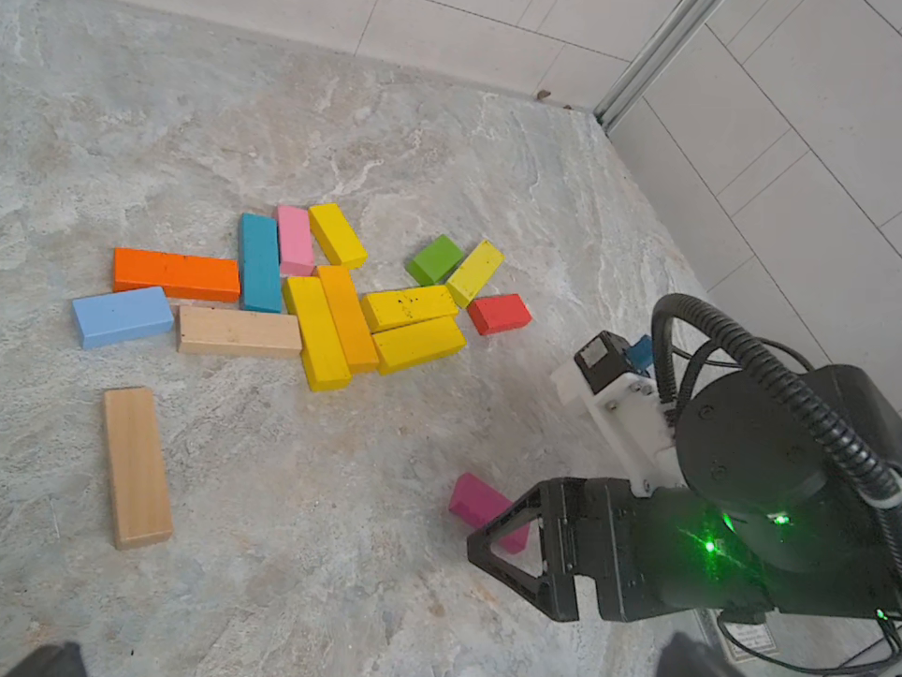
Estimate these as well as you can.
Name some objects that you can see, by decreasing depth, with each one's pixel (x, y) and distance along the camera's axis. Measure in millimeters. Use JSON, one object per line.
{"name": "yellow block", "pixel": [481, 264], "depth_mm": 592}
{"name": "green block", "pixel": [440, 258], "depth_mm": 581}
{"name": "red block", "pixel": [488, 316], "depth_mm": 564}
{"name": "yellow block", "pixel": [341, 245], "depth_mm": 531}
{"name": "pink block", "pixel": [296, 243], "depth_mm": 515}
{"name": "yellow block", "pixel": [392, 309], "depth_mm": 511}
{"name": "yellow block", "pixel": [417, 344], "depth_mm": 509}
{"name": "wooden block", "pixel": [259, 236], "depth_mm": 501}
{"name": "wooden block", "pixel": [357, 345], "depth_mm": 481}
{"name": "yellow block", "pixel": [324, 360], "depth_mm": 461}
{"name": "orange block", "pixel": [199, 278], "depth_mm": 452}
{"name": "wooden block", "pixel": [133, 269], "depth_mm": 430}
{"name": "wooden block", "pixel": [202, 329], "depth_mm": 429}
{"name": "light blue block", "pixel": [119, 316], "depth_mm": 407}
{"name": "wooden block", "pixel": [138, 482], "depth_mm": 357}

